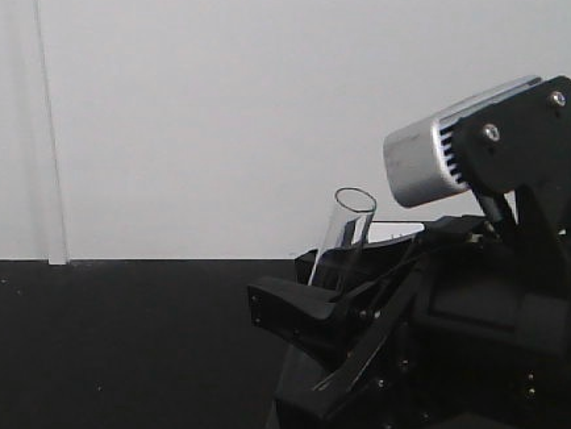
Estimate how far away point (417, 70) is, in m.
0.885
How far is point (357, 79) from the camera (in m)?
0.886
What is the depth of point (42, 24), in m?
0.854
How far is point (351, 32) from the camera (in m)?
0.862
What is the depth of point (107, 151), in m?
0.936
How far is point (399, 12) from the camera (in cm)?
85.3
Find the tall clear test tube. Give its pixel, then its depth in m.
(359, 204), 0.967 m
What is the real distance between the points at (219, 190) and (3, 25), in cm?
37.3
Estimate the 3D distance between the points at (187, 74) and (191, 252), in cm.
27.8
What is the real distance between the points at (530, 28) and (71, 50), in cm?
61.4
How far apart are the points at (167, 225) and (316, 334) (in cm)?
73.0
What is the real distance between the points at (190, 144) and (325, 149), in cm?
19.5
